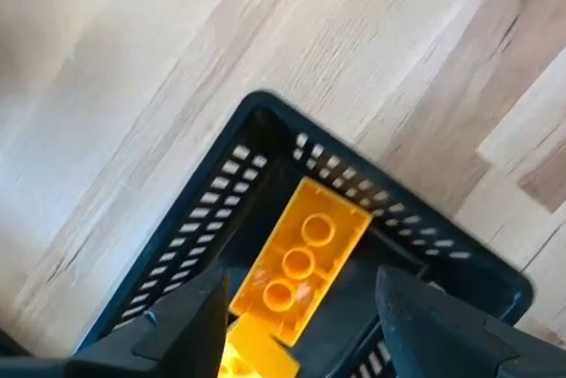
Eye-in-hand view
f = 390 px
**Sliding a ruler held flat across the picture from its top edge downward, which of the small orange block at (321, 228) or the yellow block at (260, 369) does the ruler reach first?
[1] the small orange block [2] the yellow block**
1

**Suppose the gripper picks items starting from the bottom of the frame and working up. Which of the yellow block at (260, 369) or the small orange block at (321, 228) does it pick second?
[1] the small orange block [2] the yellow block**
1

